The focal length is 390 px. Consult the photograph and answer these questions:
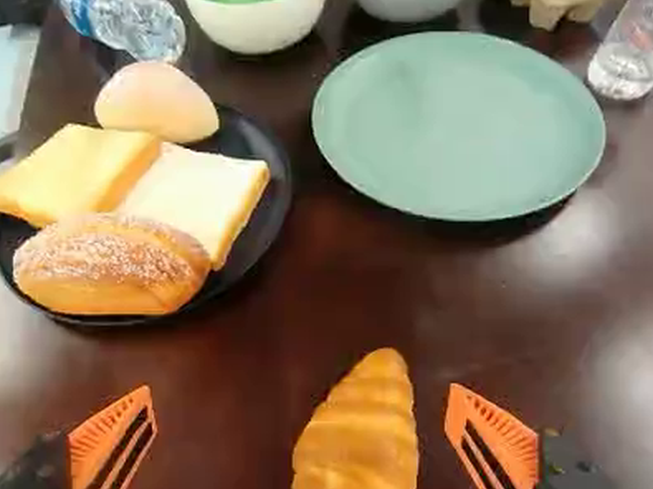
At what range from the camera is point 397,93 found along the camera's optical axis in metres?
0.433

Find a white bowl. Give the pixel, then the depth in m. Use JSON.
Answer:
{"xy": [257, 23], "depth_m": 0.447}

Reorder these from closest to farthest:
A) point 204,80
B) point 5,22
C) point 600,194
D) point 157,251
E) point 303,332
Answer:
point 157,251 → point 303,332 → point 600,194 → point 204,80 → point 5,22

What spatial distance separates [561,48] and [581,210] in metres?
0.234

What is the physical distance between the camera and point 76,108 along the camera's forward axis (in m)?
0.438

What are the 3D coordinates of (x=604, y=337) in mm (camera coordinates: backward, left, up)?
(-275, -190, -64)

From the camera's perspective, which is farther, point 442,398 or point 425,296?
point 425,296

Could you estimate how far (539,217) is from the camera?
1.121 feet

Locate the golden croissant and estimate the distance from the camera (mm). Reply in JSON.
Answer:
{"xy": [354, 478], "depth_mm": 182}

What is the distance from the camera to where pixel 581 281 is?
0.996 feet

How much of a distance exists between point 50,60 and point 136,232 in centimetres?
38.2

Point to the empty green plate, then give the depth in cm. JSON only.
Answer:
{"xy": [458, 126], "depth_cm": 40.4}

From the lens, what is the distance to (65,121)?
424mm

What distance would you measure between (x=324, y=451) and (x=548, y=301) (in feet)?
0.657

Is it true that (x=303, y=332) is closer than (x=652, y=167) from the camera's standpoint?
Yes

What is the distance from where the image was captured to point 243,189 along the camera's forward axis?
1.103ft

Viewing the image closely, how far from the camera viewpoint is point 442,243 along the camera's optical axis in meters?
0.327

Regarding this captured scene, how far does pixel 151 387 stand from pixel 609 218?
0.376 meters

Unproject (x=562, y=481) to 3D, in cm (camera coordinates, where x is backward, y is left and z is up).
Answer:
(-10.3, -6.6, -6.5)

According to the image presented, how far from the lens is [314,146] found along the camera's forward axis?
15.72 inches
